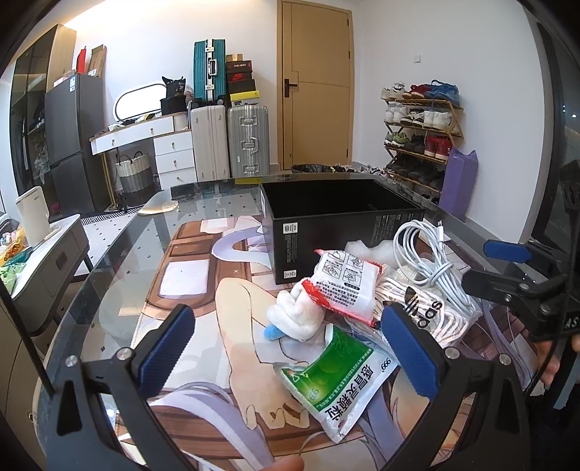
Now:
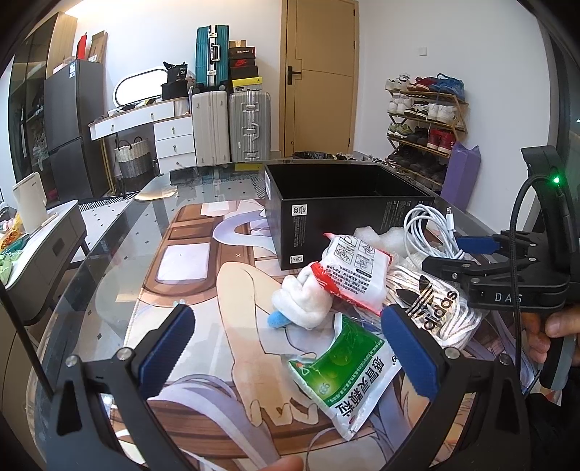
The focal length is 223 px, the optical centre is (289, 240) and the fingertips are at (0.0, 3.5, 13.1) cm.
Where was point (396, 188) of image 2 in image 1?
[389, 200]
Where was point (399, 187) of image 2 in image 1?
[392, 200]
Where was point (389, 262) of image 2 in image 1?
[378, 275]
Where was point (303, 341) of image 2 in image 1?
[296, 351]
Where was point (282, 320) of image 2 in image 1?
[277, 332]
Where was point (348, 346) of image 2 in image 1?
[337, 355]
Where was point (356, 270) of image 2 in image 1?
[344, 284]
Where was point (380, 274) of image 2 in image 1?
[369, 286]
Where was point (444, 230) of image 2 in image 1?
[433, 242]
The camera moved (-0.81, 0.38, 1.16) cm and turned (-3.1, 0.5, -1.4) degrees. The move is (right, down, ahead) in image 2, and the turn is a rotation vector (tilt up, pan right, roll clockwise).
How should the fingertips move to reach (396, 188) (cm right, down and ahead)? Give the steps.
In image 1: (389, 200)
Lens distortion: too large to triangulate
Depth by eye ≈ 27.1 cm
Right of the camera ≈ 14.5 cm
Down from the camera ≈ -7.1 cm
Offset = (right, down, depth) - fingertips = (14.5, -7.1, 27.1) - (0.0, 3.5, 13.1) = (14.5, -10.6, 14.0) cm
Would the fingertips close on that exact spot? no
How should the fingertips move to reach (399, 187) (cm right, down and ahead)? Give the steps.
In image 1: (392, 200)
Lens distortion: too large to triangulate
Depth by eye ≈ 26.5 cm
Right of the camera ≈ 14.7 cm
Down from the camera ≈ -7.0 cm
Offset = (right, down, depth) - fingertips = (14.7, -7.0, 26.5) - (0.0, 3.5, 13.1) = (14.7, -10.5, 13.4) cm
Would the fingertips close on that exact spot? no
